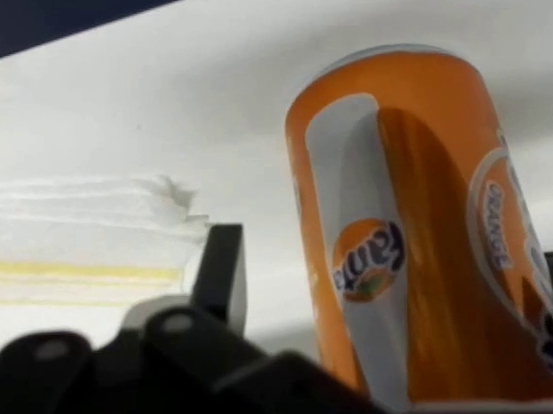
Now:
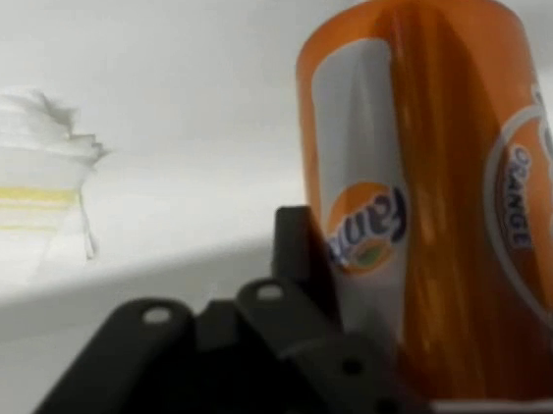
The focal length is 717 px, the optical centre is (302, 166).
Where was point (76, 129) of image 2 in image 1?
[191, 211]
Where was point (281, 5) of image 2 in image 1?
hidden
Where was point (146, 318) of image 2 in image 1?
on the gripper
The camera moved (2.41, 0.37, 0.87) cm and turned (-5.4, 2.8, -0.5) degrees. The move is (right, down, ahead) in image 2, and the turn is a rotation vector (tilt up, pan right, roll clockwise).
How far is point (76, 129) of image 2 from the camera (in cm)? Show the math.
In image 1: (191, 211)
Lens distortion: small
Corrected for the turn = (191, 211) rotated by (5.4, -2.8, 0.5) degrees = (155, 142)
Disparity in x = 155 - 76 = 79 px
Pixels from centre = 155 - 302 = -147 px
Depth = (focal length · move right - pixels from centre · move ahead) / disparity = (717 · 2.41 - (-147) · 0.87) / 79 = (1727.97 - (-127.89)) / 79 = 1855.86 / 79 = 23.5 cm
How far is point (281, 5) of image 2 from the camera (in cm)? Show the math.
In image 1: hidden, so can't triangulate
Depth ≈ 18.9 cm
